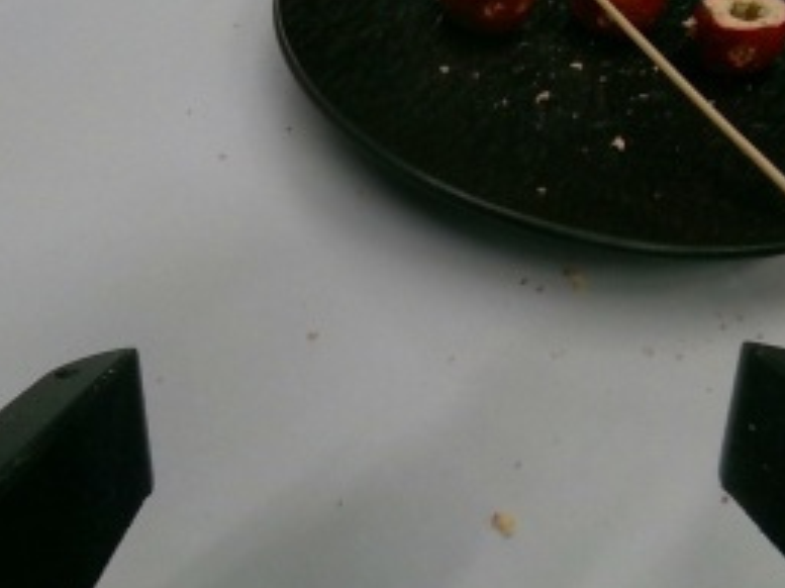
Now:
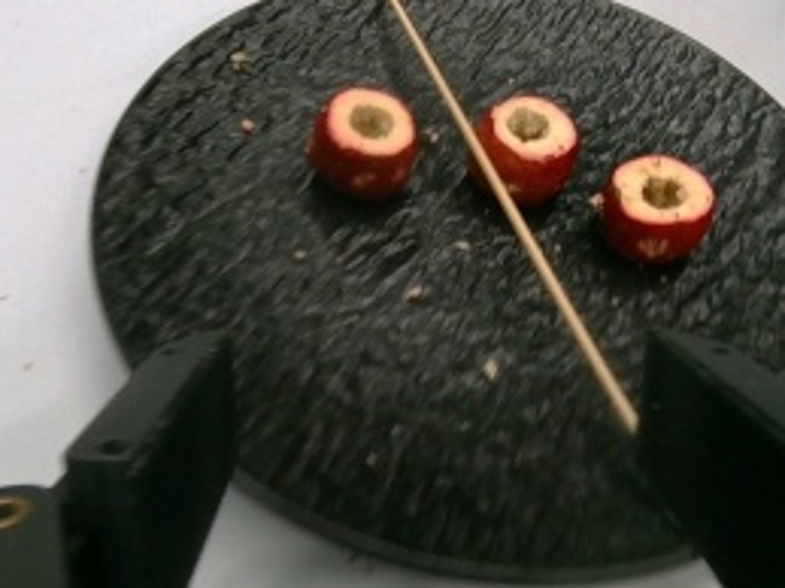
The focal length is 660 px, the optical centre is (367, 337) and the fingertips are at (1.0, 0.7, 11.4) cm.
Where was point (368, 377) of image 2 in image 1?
[518, 146]
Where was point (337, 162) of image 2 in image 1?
out of view
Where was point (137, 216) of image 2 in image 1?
[310, 31]
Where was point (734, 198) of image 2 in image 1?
out of view
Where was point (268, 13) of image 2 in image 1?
out of view
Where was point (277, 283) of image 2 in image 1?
[429, 85]
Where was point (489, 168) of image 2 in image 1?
out of view
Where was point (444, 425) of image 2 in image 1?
[589, 177]
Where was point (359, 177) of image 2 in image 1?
[489, 7]
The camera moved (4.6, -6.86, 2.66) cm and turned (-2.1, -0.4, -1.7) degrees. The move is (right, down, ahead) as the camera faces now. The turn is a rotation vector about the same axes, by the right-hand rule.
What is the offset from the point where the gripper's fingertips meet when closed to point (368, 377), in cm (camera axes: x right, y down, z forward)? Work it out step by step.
In image 1: (518, 146)
Lens distortion: small
Without the rotation = (518, 146) rotated by (2.1, 0.4, 1.7) degrees = (531, 124)
Disparity in y = 124 − 377 = -253 px
Pixels from centre = 124 − 337 = -213 px
Depth = (focal length × move down − pixels from centre × move ahead) ÷ disparity = (660 × (-6.86) − (-213) × 2.66) ÷ (-253) = (-4527.6 − (-566.58)) ÷ (-253) = -3961.02 ÷ (-253) = 15.7 cm
Right of the camera = (x − centre x) × depth ÷ focal length = (368 − 367) × 15.7 ÷ 660 = 0.0 cm
Down from the camera = (y − centre y) × depth ÷ focal length = (377 − 337) × 15.7 ÷ 660 = 1.0 cm
From the fingertips = (right, down, depth) − fingertips = (0.0, 1.0, 15.7) − (1.0, 0.7, 11.4) = (-1.0, 0.3, 4.3) cm
Between the fingers? no
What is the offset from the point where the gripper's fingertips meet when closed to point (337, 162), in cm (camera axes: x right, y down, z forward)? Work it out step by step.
In image 1: out of view, so can't triangulate
Depth by eye ≈ 17.8 cm
Right of the camera = (x − centre x) × depth ÷ focal length = (337 − 367) × 17.8 ÷ 660 = -0.8 cm
Down from the camera = (y − centre y) × depth ÷ focal length = (162 − 337) × 17.8 ÷ 660 = -4.7 cm
From the fingertips = (right, down, depth) − fingertips = (-0.8, -4.7, 17.8) − (1.0, 0.7, 11.4) = (-1.8, -5.4, 6.4) cm
Between the fingers? no
